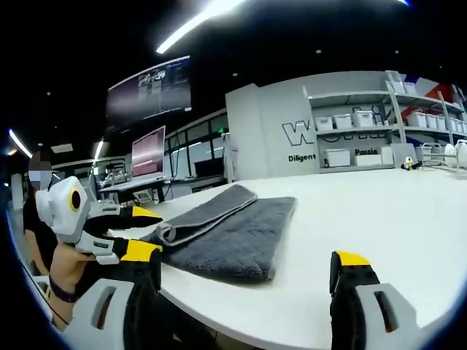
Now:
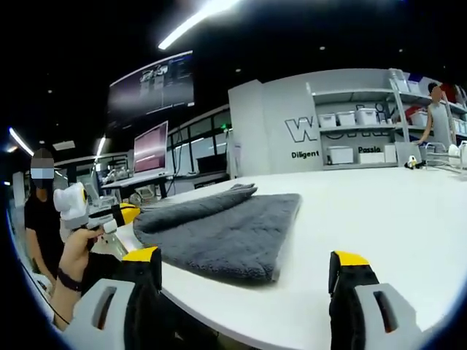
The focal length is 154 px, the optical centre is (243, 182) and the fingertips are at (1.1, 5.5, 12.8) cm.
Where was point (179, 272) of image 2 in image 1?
[178, 273]
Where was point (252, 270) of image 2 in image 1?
[249, 268]
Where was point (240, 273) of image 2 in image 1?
[237, 272]
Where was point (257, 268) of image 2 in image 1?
[254, 267]
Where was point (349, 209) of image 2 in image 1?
[343, 211]
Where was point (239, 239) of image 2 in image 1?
[236, 240]
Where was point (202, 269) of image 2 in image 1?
[201, 269]
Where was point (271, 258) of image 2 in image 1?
[267, 258]
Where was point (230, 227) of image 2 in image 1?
[227, 230]
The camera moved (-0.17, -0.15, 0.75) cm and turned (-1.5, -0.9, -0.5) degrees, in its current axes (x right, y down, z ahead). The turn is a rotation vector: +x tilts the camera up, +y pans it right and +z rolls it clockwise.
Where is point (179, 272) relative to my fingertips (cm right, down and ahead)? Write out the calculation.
Same point in image 1: (178, 273)
Lens distortion: too large to triangulate
Depth by eye ≈ 15.8 cm
Right of the camera ≈ -8.0 cm
Down from the camera ≈ 11.3 cm
From the fingertips = (right, down, depth) - fingertips = (-8.0, 11.3, 15.8) - (1.1, 5.5, 12.8) = (-9.1, 5.8, 3.0) cm
Between the fingers? no
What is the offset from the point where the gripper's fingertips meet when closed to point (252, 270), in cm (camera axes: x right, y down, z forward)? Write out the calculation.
Same point in image 1: (249, 268)
Lens distortion: too large to triangulate
Depth by eye ≈ 13.3 cm
Right of the camera ≈ 0.9 cm
Down from the camera ≈ 8.5 cm
From the fingertips = (right, down, depth) - fingertips = (0.9, 8.5, 13.3) - (1.1, 5.5, 12.8) = (-0.2, 3.0, 0.5) cm
Between the fingers? no
